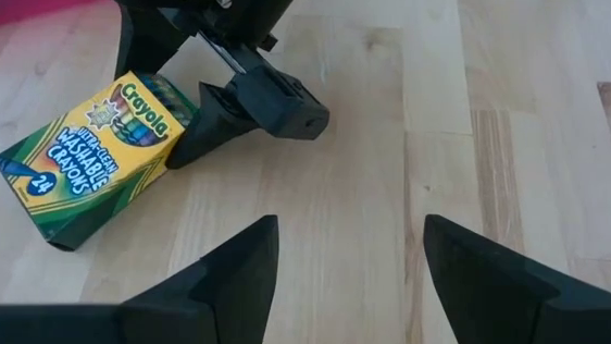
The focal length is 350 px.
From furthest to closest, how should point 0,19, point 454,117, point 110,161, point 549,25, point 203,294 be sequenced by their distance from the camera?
point 0,19, point 549,25, point 454,117, point 110,161, point 203,294

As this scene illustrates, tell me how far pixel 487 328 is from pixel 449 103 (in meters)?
0.204

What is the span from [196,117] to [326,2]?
166 millimetres

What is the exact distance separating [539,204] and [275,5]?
0.197 m

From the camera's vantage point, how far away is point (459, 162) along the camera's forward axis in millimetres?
227

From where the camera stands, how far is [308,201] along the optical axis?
0.224 metres

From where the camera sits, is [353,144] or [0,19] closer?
[353,144]

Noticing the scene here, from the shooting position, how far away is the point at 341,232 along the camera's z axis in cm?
21.3

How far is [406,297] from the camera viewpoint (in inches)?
7.65

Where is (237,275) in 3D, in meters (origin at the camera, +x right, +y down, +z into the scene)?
(-0.013, 0.021, 0.071)

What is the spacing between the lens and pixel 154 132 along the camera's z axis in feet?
0.728

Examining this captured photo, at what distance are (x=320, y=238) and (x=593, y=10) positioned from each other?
29.5cm

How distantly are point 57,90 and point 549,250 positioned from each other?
1.188ft

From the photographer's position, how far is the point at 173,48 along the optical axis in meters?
0.241

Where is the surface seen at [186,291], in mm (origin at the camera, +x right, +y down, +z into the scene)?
(-21, 21, 63)

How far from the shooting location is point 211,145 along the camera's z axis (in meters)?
0.222

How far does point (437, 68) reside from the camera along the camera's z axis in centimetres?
26.2

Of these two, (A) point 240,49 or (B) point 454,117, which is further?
(B) point 454,117

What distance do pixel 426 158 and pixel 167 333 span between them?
8.30 inches

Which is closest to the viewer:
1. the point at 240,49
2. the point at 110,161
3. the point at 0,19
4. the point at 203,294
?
the point at 203,294

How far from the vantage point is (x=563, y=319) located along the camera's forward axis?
5.2cm

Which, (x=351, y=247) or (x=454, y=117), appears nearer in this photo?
(x=351, y=247)

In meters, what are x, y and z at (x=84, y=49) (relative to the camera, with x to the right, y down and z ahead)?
(-0.183, -0.101, 0.297)
